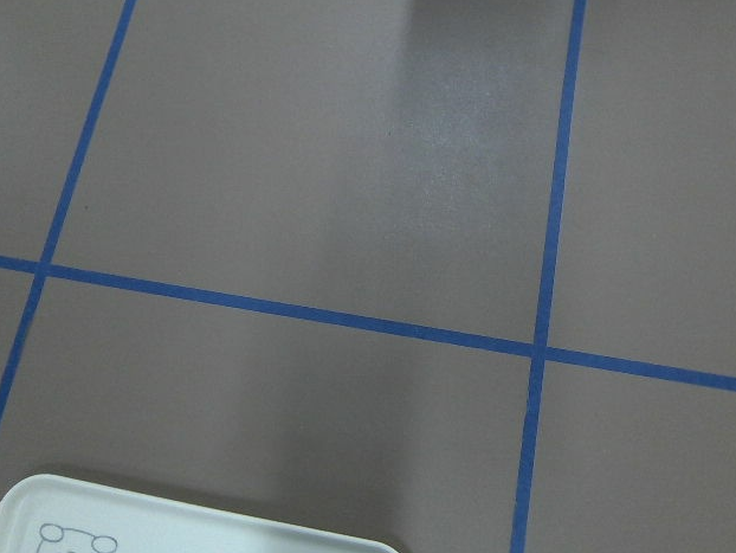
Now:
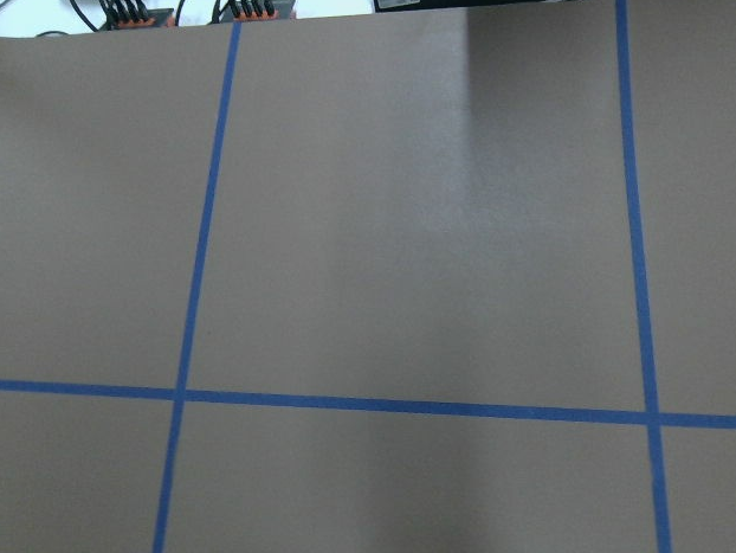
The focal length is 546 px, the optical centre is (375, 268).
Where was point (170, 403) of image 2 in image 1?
[30, 276]
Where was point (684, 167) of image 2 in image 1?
[623, 104]
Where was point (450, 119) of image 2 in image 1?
[389, 14]
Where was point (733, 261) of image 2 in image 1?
[653, 207]
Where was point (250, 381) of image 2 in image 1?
[123, 265]
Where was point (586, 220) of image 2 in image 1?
[512, 144]
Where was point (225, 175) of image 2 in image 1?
[131, 38]
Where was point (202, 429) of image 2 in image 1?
[63, 308]
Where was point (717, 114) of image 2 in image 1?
[668, 54]
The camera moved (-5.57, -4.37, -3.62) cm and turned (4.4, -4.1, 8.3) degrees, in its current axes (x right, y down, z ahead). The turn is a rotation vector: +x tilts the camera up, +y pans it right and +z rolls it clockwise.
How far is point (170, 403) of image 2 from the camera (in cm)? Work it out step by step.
Same point in image 1: (30, 276)
Lens distortion: small
Without the rotation = (30, 276) rotated by (-4.4, 4.1, -8.3) degrees = (88, 362)
Disparity in x = 88 - 170 = -82 px
Pixels from centre = 88 - 375 = -287 px
Depth = (focal length * move right - pixels from centre * move ahead) / disparity = (546 * (-5.57) - (-287) * (-3.62)) / (-82) = (-3041.22 - 1038.94) / (-82) = -4080.16 / (-82) = 49.8 cm
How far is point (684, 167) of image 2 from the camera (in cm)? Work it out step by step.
Same point in image 1: (623, 104)
Lens distortion: small
Without the rotation = (623, 104) rotated by (-4.4, 4.1, -8.3) degrees = (641, 107)
Disparity in y = 107 - 167 = -60 px
Pixels from centre = 107 - 268 = -161 px
Depth = (focal length * move down - pixels from centre * move ahead) / disparity = (546 * (-4.37) - (-161) * (-3.62)) / (-60) = (-2386.02 - 582.82) / (-60) = -2968.84 / (-60) = 49.5 cm
